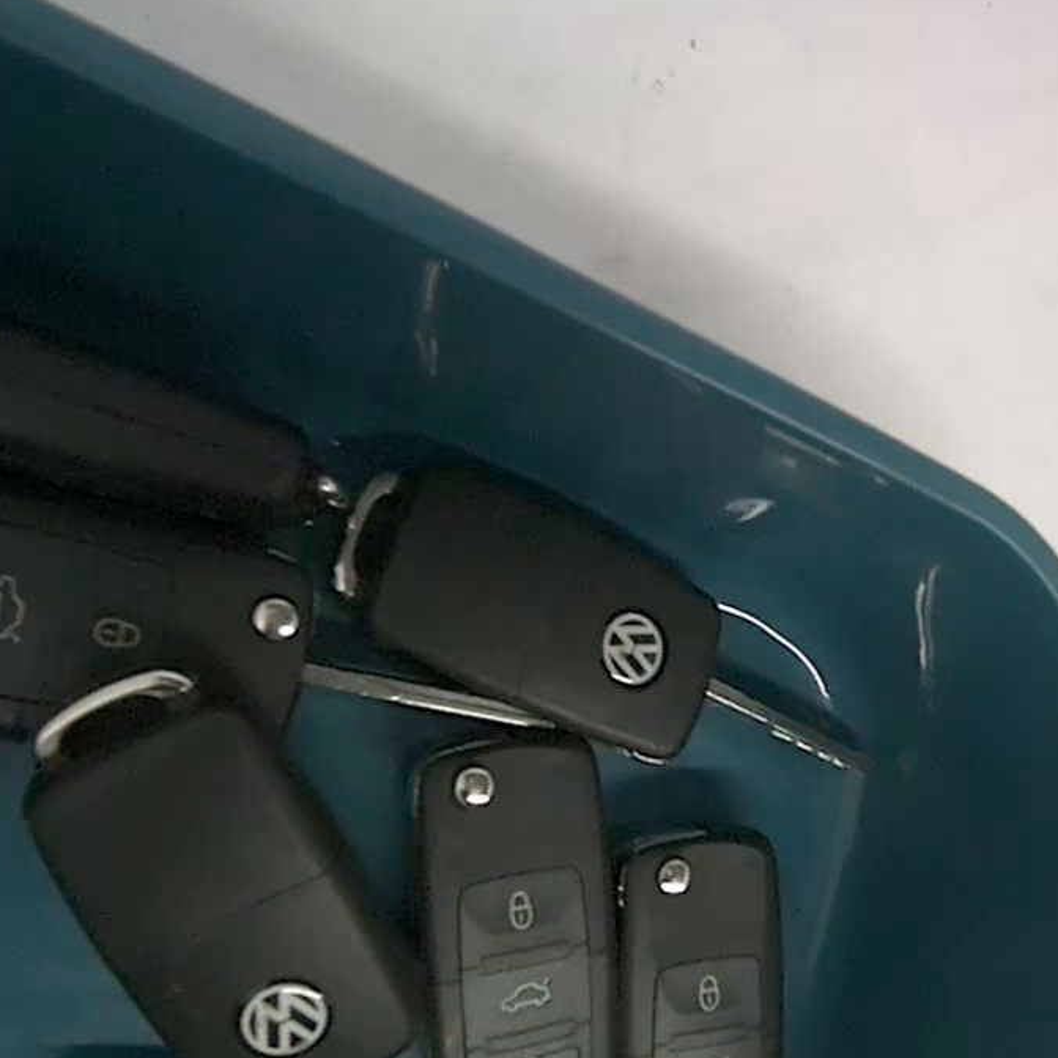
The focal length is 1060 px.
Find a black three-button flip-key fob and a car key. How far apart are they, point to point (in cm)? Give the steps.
Black three-button flip-key fob: pixel (506, 799), depth: about 17.1 cm
Car key: pixel (200, 865), depth: about 14.3 cm
Gap across the image: about 3.7 cm
Depth gap = 17.1 - 14.3 = 2.8 cm
Distance = sqrt(gap across the image^2 + depth gap^2) = sqrt(3.7^2 + 2.8^2) = 4.6 cm
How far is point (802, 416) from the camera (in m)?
0.14
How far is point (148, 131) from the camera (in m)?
0.11
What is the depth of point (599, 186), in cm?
20.1
